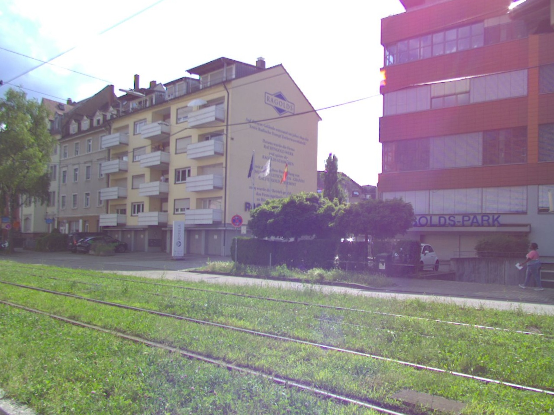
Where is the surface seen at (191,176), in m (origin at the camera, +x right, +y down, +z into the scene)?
(-7.62, -2.73, 39.98)

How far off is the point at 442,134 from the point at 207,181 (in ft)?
64.0

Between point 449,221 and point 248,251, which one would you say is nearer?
point 248,251

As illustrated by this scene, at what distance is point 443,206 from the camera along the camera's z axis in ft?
110

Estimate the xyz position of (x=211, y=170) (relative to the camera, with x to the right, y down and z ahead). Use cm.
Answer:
(-576, -323, 3918)

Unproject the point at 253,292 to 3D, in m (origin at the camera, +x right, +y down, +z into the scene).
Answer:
(-0.62, 2.29, 11.85)

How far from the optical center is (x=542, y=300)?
497 inches

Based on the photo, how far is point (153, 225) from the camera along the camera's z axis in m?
41.7

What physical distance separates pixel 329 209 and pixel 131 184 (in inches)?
1203

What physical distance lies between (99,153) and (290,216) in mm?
36605

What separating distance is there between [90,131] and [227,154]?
25743 mm

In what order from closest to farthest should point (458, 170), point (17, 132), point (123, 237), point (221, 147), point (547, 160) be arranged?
point (547, 160) < point (458, 170) < point (221, 147) < point (17, 132) < point (123, 237)

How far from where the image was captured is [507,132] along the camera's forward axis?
31098 millimetres

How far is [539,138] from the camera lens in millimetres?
29889

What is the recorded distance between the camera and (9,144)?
41264mm

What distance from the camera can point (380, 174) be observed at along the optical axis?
3676 cm

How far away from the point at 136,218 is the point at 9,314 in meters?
39.7

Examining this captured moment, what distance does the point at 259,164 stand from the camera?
39.3 m

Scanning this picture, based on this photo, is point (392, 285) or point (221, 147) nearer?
point (392, 285)

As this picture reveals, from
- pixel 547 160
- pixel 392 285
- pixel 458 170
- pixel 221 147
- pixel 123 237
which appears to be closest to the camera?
pixel 392 285

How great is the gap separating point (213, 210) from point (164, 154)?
9638 millimetres

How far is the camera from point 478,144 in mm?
32271

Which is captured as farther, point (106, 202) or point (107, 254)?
point (106, 202)
